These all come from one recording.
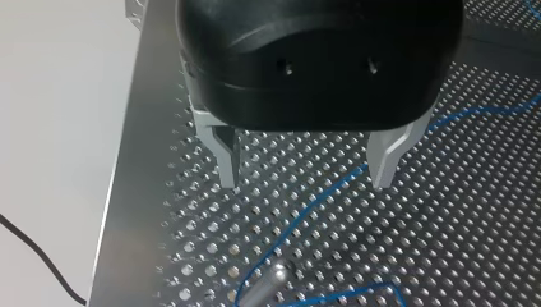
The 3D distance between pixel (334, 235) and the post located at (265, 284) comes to 191 mm.
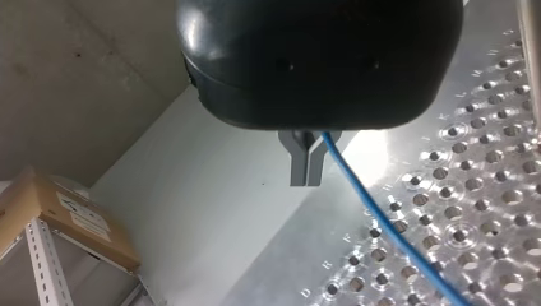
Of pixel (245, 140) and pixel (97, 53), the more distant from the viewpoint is pixel (97, 53).
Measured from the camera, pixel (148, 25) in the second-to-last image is 457 mm away.
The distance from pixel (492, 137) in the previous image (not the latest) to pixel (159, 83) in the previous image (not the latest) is 436 mm.
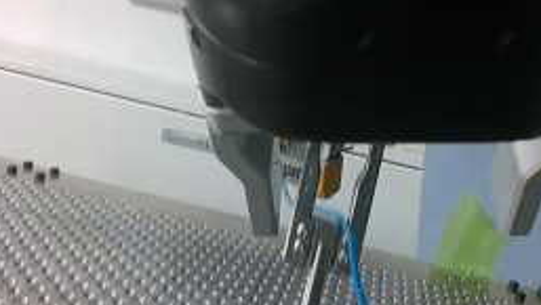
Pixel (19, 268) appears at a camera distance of 462 mm.
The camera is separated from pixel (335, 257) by 269 mm.
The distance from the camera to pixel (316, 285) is 270 mm.
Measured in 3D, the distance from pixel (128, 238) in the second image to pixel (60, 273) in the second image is 697 mm.
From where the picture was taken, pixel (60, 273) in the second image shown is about 910 mm away.
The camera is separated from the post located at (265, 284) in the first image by 211 mm.
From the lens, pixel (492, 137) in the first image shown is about 527 mm away.
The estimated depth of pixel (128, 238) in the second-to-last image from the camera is 1598 mm.
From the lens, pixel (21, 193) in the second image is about 1393 mm away.
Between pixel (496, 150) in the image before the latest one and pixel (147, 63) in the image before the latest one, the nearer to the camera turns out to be pixel (496, 150) in the image before the latest one.
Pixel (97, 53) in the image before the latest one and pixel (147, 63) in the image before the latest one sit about 262 mm from each other.
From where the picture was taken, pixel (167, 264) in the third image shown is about 520 mm away.
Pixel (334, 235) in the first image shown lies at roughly 390 mm from the camera.
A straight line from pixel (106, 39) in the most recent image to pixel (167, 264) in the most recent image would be 888 mm long.
